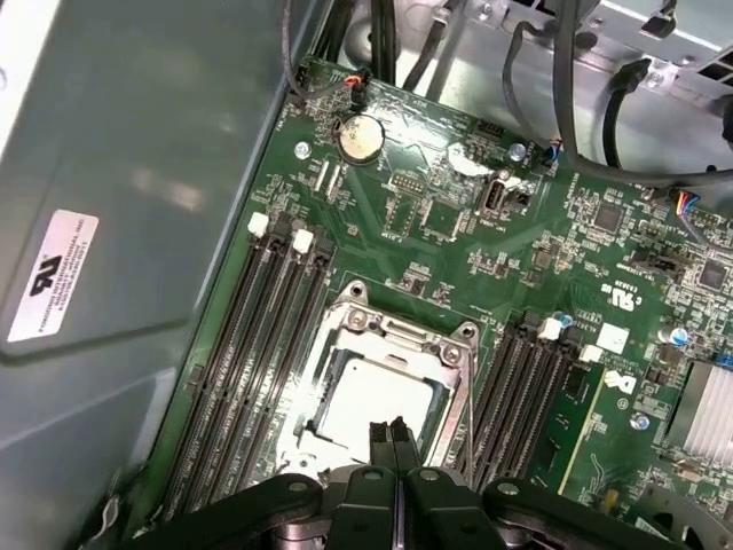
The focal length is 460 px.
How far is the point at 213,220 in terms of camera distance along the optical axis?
18.6 cm

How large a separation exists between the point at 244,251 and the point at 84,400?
9.5 cm

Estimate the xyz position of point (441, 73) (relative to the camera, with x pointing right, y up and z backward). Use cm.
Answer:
(3.9, 10.6, -22.8)

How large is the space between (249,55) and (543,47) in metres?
0.153

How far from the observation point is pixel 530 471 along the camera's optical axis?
8.11 inches

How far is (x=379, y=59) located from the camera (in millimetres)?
221

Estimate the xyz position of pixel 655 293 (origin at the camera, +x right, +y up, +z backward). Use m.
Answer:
(0.139, -0.005, -0.215)

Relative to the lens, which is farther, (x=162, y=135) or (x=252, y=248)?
(x=252, y=248)

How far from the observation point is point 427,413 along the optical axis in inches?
8.20

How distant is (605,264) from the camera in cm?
21.4

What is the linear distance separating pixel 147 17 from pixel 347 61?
0.149 m

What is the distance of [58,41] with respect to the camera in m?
0.075

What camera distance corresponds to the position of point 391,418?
20.4cm

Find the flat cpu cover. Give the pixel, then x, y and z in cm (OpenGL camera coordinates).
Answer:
[395, 335], at (1.4, -2.3, -20.6)

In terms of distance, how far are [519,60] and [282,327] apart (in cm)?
17.7

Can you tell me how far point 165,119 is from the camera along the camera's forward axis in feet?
0.395

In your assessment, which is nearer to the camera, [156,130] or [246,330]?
[156,130]

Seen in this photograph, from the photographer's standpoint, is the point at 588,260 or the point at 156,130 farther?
the point at 588,260
